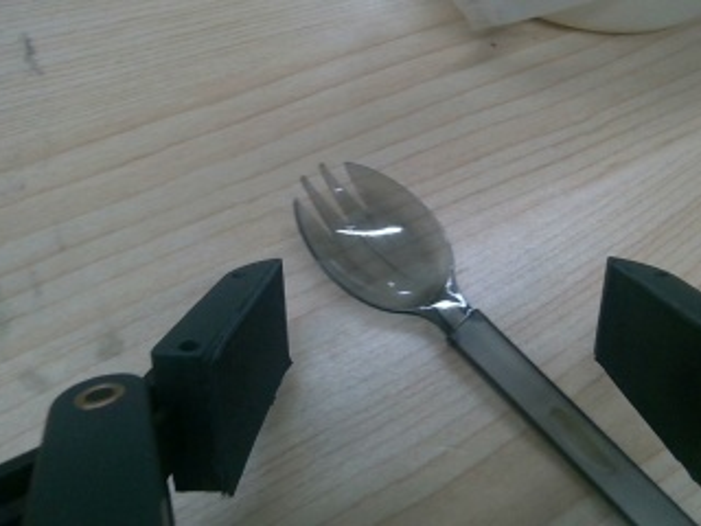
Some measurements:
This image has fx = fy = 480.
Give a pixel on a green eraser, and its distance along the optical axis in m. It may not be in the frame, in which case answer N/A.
N/A
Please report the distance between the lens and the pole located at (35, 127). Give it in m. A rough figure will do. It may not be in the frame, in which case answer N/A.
N/A
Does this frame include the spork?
yes
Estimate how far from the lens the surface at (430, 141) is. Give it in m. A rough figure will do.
0.15m, roughly.
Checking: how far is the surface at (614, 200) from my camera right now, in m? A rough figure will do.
Close to 0.14m.
